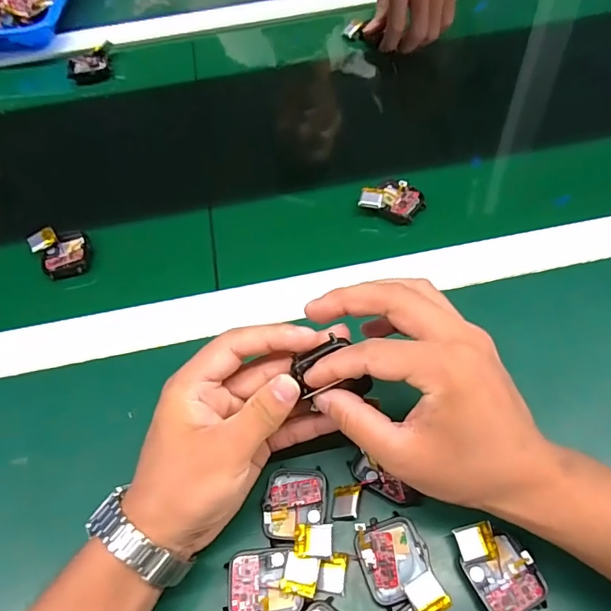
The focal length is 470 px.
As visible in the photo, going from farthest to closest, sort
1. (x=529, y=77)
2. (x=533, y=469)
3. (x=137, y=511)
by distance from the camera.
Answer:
(x=529, y=77), (x=137, y=511), (x=533, y=469)

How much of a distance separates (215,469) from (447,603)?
143 mm

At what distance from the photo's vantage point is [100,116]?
53.04 inches

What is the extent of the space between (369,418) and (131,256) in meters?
0.637

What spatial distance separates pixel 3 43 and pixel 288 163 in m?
0.559

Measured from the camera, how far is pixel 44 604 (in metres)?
0.215

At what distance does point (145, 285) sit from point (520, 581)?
697 millimetres

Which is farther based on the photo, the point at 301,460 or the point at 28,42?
the point at 28,42

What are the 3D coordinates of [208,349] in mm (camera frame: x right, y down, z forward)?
(-50, 24, 250)

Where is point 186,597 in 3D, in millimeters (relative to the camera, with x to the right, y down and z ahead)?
(-68, 166, 255)

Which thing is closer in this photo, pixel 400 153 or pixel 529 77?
pixel 529 77

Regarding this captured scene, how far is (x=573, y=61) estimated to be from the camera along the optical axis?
0.686 m

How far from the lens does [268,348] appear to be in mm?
245

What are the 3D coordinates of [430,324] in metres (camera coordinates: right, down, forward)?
(0.062, 0.010, 0.230)

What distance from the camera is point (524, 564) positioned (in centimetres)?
24.4

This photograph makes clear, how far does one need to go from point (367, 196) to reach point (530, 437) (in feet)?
0.837

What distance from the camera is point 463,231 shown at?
1.054 metres

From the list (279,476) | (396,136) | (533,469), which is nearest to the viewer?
(533,469)

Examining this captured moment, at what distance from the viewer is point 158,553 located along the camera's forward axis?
227 mm

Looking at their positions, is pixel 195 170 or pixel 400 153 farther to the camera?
pixel 195 170

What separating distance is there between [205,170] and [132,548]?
1.341 meters

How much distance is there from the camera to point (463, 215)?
104.4 cm

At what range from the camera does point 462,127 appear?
0.969m
